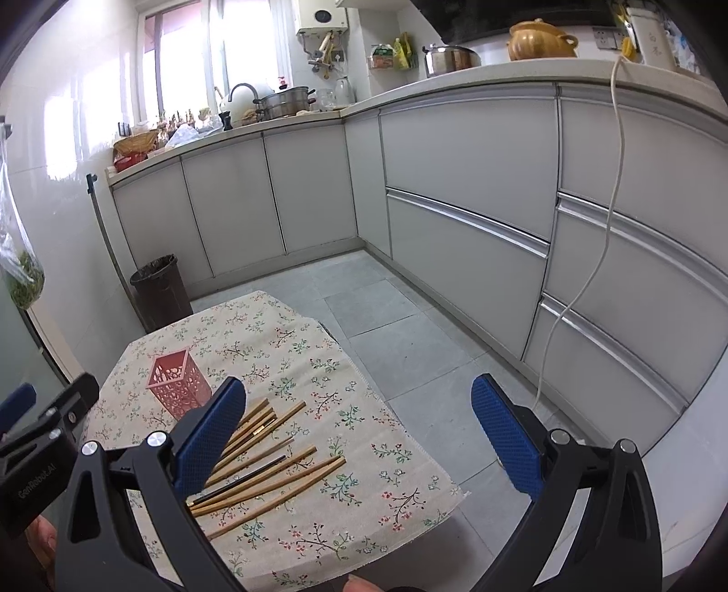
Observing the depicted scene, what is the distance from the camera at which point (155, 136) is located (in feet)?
3.135

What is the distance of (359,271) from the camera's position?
136.9cm

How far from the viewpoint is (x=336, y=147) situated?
1.243 metres

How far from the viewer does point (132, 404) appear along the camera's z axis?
409mm

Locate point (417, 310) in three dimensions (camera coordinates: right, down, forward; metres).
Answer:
(0.216, 0.036, 1.034)

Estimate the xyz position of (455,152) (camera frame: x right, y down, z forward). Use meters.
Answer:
(0.251, -0.386, 0.626)

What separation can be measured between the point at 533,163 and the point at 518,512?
0.712 meters

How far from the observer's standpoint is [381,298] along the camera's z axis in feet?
3.739

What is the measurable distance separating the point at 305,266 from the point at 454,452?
118.5 centimetres

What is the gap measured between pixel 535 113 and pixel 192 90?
2.049 m

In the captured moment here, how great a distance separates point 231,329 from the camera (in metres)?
0.591

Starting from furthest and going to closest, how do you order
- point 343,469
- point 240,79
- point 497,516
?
1. point 240,79
2. point 497,516
3. point 343,469

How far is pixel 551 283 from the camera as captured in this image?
48.6cm

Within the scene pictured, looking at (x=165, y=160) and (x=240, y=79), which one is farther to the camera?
(x=240, y=79)

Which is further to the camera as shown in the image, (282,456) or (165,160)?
(165,160)

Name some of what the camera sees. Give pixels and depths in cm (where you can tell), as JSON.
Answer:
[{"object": "holder", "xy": [177, 385], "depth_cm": 34.2}, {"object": "white cable", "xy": [593, 275]}, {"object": "chopsticks", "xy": [293, 460], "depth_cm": 32.6}]

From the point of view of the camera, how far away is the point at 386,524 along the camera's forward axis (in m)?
0.241

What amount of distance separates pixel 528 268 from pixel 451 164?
1.134 ft
